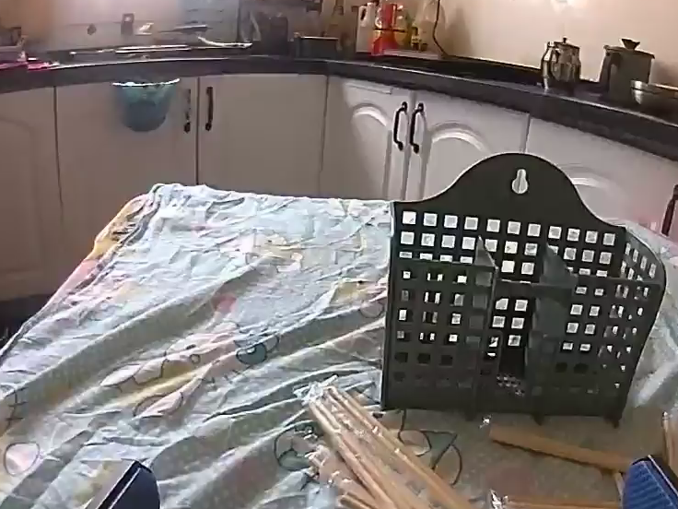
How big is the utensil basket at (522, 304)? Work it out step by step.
Real size ≈ 17.4 cm
Edge pixels: (518, 412), (534, 156)
Size in pixels = √((534 - 518)² + (412 - 156)²) = 256 px
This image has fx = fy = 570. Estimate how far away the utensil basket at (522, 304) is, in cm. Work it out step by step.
Depth = focal length × real size / size in pixels = 570 × 17.4 / 256 = 38.7 cm
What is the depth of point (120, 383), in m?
0.36
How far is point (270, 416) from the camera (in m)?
0.35
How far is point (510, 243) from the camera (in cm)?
39.6
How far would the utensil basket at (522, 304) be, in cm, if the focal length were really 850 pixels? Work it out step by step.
Depth = focal length × real size / size in pixels = 850 × 17.4 / 256 = 57.8 cm
